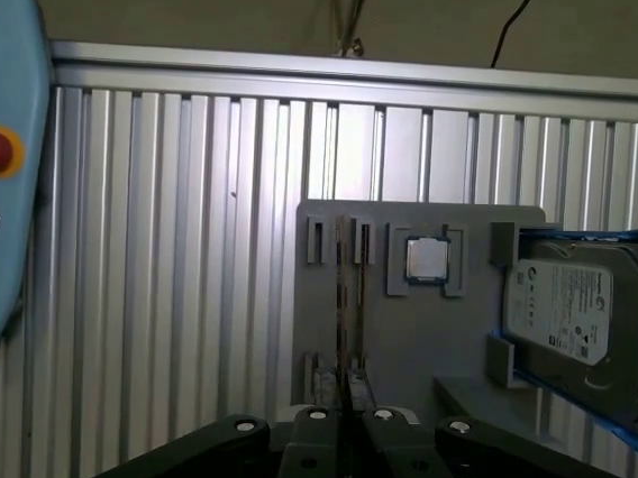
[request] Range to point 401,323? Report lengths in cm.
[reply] 36.3
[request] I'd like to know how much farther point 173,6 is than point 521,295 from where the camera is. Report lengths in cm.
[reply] 71.3
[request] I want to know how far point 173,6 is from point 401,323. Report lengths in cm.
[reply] 101.6
